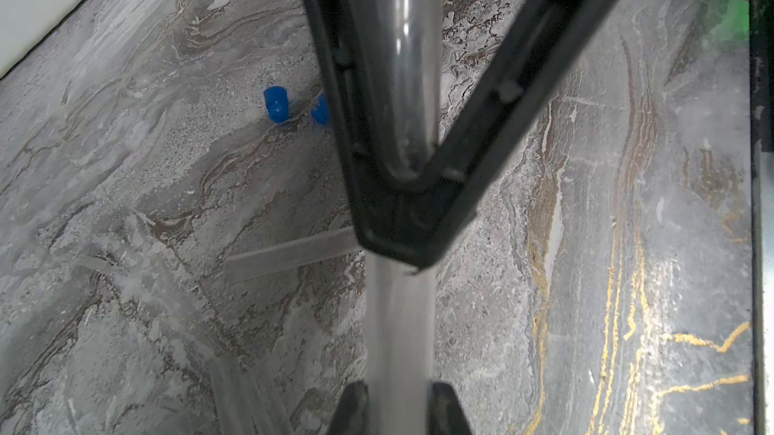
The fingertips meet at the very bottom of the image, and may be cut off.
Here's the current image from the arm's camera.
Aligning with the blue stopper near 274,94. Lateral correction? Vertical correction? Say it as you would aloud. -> Left ninety-two millimetres / up fifteen millimetres.
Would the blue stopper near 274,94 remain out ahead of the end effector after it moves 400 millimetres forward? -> No.
